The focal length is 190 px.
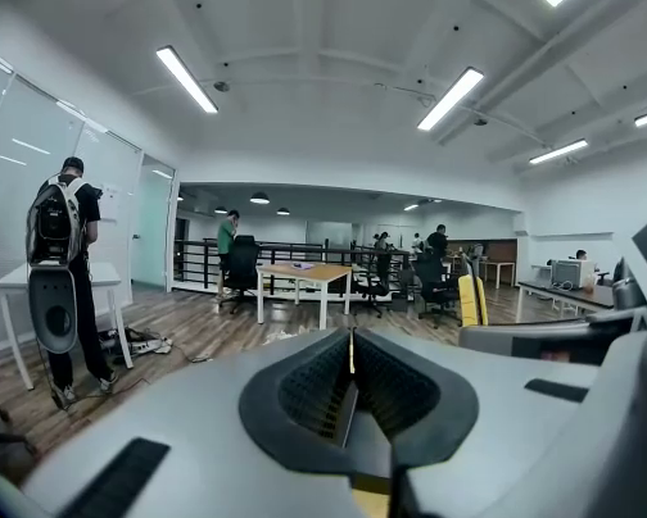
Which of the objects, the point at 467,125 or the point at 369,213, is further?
the point at 369,213

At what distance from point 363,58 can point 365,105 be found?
987 millimetres

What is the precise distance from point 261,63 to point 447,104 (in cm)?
269.7

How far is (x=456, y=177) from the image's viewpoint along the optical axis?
3396 millimetres

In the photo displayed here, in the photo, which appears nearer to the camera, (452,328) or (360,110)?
(452,328)

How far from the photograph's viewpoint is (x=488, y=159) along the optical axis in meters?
3.340

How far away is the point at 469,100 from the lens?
200.5 centimetres

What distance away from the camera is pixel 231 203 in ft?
17.110

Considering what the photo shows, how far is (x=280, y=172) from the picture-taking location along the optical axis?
10.766 ft

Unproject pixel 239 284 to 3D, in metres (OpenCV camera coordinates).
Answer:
(-1.266, 0.389, 2.883)

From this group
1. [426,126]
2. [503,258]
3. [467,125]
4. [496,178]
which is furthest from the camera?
[503,258]

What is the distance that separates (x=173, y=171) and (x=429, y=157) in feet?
16.801

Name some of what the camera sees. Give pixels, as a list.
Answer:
- backpack (62, 275)

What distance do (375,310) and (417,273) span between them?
92.7 centimetres

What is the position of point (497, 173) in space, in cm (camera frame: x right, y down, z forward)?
(432.2, -206.4, 341.3)

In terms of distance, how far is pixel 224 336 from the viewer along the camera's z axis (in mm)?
2083

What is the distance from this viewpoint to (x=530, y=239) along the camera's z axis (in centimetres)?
337.5

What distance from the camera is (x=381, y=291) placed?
114.45 inches
